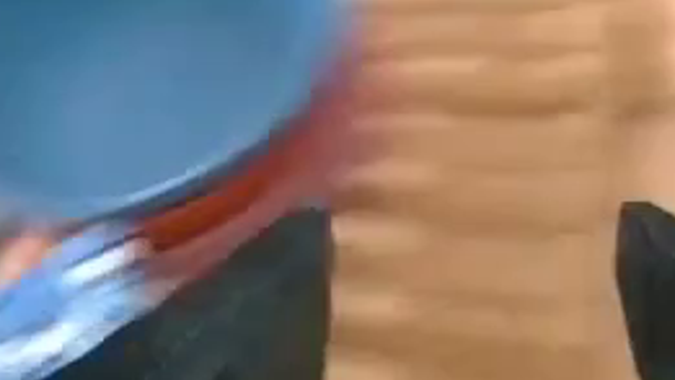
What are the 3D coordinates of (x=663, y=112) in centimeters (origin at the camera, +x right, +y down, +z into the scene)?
(19.4, -4.6, 48.3)

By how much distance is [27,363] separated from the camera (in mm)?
300

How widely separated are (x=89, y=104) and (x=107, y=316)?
7.4 cm

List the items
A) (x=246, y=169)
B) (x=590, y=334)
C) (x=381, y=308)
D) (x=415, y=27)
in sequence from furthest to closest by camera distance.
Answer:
(x=415, y=27), (x=381, y=308), (x=590, y=334), (x=246, y=169)

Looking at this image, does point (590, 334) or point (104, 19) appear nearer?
point (590, 334)

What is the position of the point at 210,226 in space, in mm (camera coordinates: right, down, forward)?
(-37, 10, 257)

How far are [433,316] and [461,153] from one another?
0.07 meters

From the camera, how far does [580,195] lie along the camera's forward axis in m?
0.30

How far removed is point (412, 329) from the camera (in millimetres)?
298

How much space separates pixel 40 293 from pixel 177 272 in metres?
0.06

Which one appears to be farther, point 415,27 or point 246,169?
point 415,27

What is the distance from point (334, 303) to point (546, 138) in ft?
0.33

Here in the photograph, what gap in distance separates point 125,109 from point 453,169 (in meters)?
0.12

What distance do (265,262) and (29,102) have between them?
0.23 meters

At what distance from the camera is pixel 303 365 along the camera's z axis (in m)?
0.09

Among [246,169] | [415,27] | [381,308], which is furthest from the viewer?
[415,27]

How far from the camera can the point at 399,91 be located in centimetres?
34.8

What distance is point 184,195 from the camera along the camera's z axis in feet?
0.79

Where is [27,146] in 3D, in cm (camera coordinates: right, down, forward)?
(-10.0, -1.5, 28.0)

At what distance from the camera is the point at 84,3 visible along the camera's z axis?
1.032 feet

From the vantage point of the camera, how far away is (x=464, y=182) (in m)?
0.32

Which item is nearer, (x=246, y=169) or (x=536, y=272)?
(x=246, y=169)

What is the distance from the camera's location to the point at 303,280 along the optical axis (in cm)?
8.7
